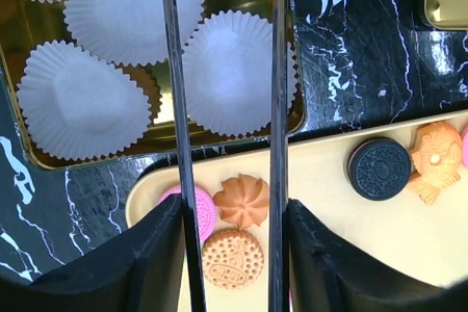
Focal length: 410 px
The distance separating the orange fish-shaped cookie located at (438, 151) and the round dotted cookie located at (232, 255) is roughly 17 centimeters.
Side to side, the width of the orange fish-shaped cookie located at (438, 151) is about 3 centimeters.
The round dotted cookie located at (232, 255) lies at roughly 30 centimeters from the camera.
